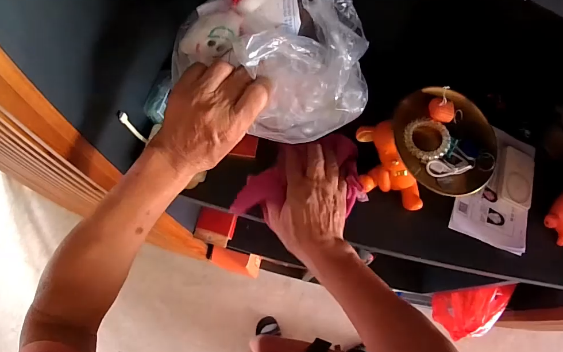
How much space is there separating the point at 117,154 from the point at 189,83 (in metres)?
0.218

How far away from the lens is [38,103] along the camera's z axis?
282 mm

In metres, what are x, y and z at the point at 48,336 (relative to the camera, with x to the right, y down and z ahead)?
(-0.214, 0.148, 0.247)

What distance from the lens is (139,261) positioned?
139.0 centimetres

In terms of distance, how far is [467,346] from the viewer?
1243 mm

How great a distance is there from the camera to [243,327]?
4.612ft

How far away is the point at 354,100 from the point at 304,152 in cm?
17.4

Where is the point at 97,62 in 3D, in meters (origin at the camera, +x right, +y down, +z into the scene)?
(-0.225, -0.137, 0.372)

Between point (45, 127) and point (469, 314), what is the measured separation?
0.840 metres

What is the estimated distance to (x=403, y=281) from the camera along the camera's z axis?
34.96 inches

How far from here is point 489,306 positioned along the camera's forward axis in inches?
26.60

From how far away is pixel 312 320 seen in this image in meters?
1.450

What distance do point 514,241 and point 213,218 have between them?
688 mm

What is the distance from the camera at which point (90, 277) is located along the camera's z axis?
0.975ft

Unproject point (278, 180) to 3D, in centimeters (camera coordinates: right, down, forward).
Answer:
(-0.4, 0.7, 49.1)

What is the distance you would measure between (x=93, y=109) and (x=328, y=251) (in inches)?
13.32

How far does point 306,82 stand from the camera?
33.3 centimetres
